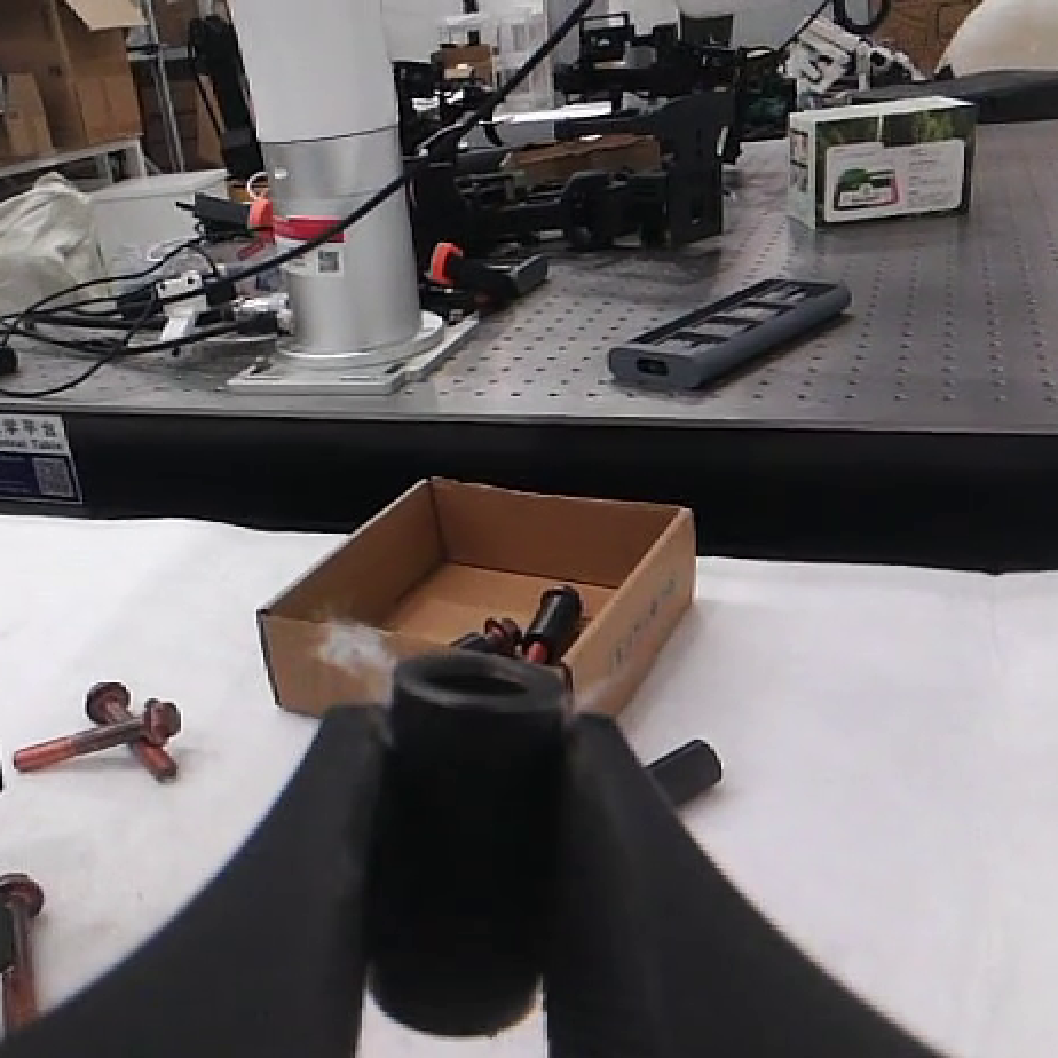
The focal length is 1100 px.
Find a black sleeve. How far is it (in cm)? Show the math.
Position in the image: (461, 880)
Edges: (444, 1036), (485, 653)
Span in the image = √((485 - 444)² + (1036 - 653)²) = 385 px
Real span ≈ 3.7 cm
Distance from the camera = focal length · real span / span in the image = 1100 · 3.7 / 385 = 10.6 cm
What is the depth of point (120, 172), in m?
4.086
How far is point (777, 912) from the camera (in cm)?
36.4
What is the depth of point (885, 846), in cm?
38.6
